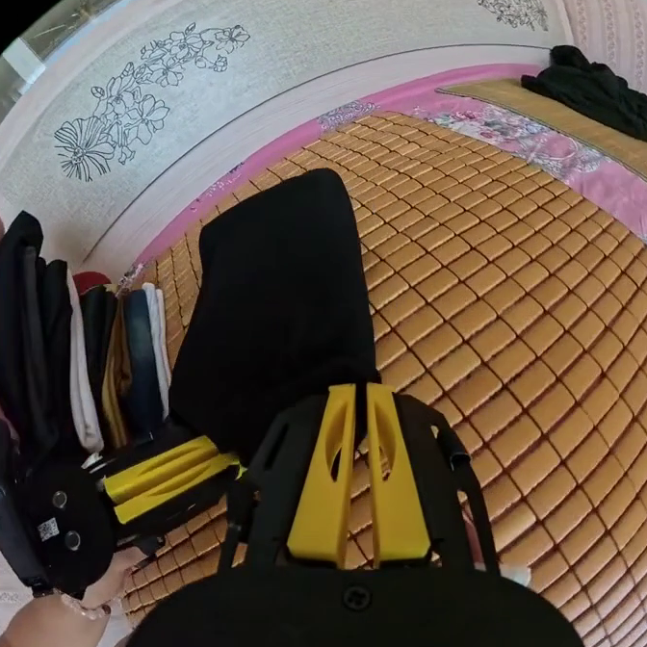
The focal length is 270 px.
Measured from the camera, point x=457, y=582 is 3.2 cm away.
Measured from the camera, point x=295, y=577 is 3.8 cm away.
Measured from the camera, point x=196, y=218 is 51.1 cm away.
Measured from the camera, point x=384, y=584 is 3.4 cm away.
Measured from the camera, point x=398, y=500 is 5.9 cm away.
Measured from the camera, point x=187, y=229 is 50.8 cm away.
